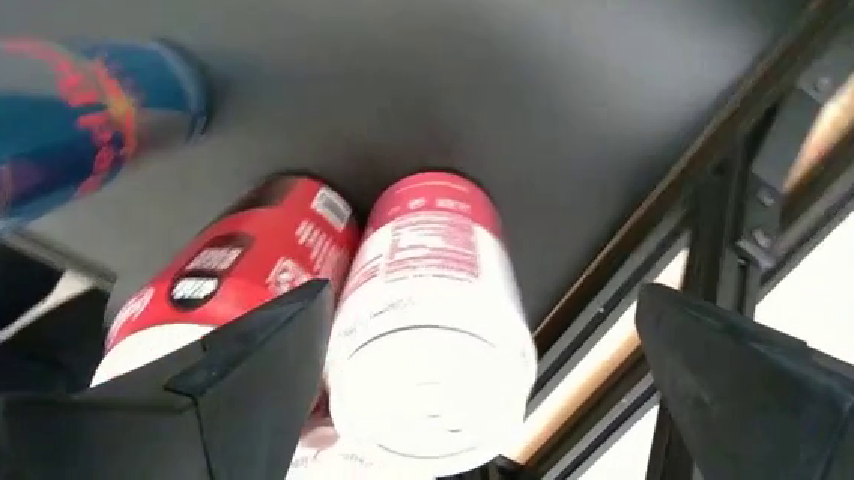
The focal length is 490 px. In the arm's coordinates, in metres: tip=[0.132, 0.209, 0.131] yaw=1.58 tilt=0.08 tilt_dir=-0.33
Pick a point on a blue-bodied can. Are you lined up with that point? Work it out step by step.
Blue-bodied can: pixel (75, 106)
Spot straight below the gripper: (470, 128)
Error right in the image ≈ -0.120 m
Error up in the image ≈ 0.031 m
Image right, in the arm's axes = (cos(yaw), sin(yaw)) = (cos(1.58), sin(1.58)) = (-0.009, 1.000)
Image up, in the arm's axes = (-sin(yaw), cos(yaw)) = (-1.000, -0.009)
Move = error right × image right + error up × image up = -0.120 × (-0.009, 1.000) + 0.031 × (-1.000, -0.009) = (-0.030, -0.120) m
Target = tip + move = (0.132, 0.209) + (-0.030, -0.120) = (0.102, 0.089) m
Length of the move = √((-0.030)² + (-0.120)²) = 0.124 m
Lined up (within 0.02 m)? 0.124 ≥ 0.02, so no
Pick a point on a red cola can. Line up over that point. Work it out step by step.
Red cola can: pixel (280, 241)
Spot straight below the gripper: (470, 128)
Error right in the image ≈ -0.068 m
Error up in the image ≈ -0.018 m
Image right, in the arm's axes = (cos(yaw), sin(yaw)) = (cos(1.58), sin(1.58)) = (-0.009, 1.000)
Image up, in the arm's axes = (-sin(yaw), cos(yaw)) = (-1.000, -0.009)
Move = error right × image right + error up × image up = -0.068 × (-0.009, 1.000) + (-0.018) × (-1.000, -0.009) = (0.019, -0.068) m
Target = tip + move = (0.132, 0.209) + (0.019, -0.068) = (0.151, 0.141) m
Length of the move = √(0.019² + (-0.068)²) = 0.071 m
Lined up before moving (within 0.02 m)? 0.071 ≥ 0.02, so no
